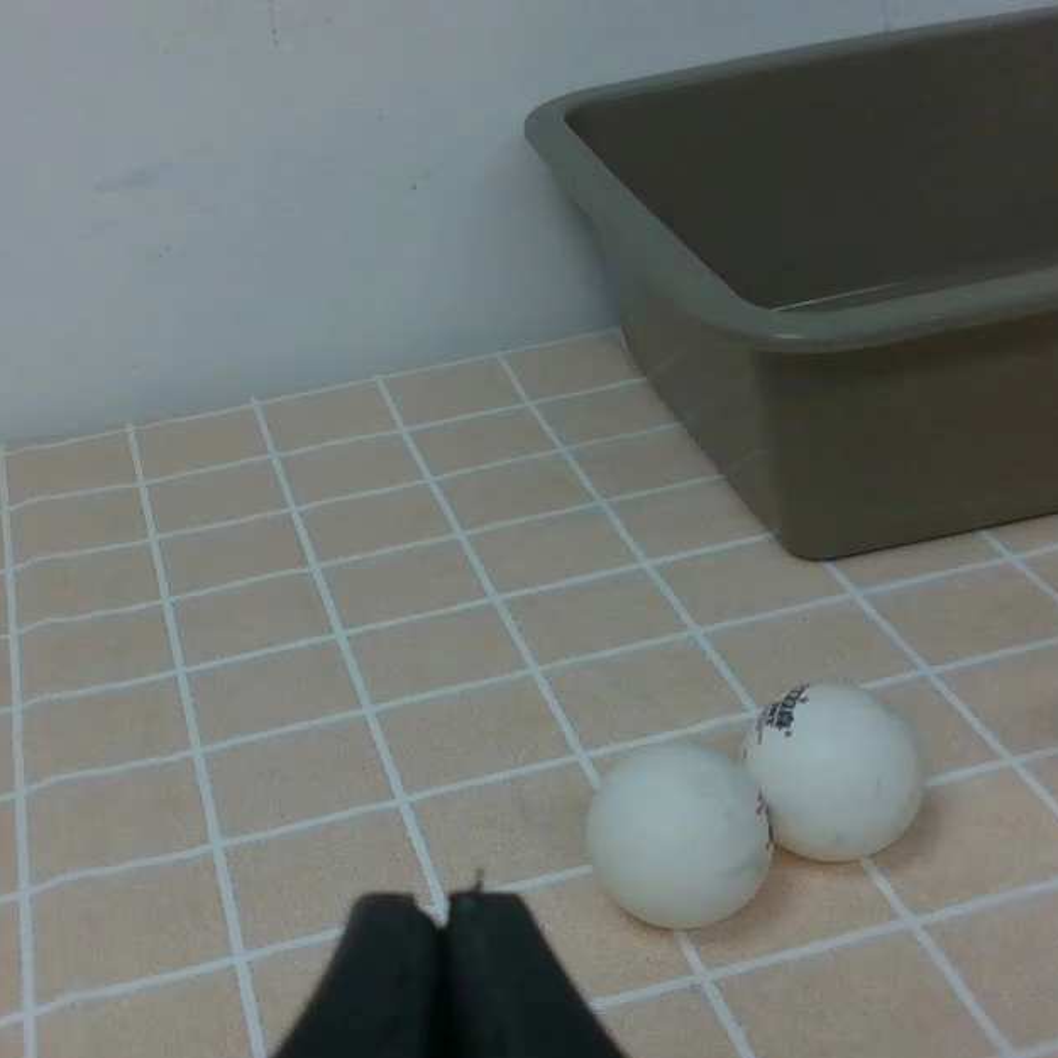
**Question:** Judging by the image, how wide do you think the ball at (677,832) is? [inches]
**Answer:** 1.5

**Question:** Could you estimate how far the ball at (677,832) is from the camera? [inches]
**Answer:** 12.4

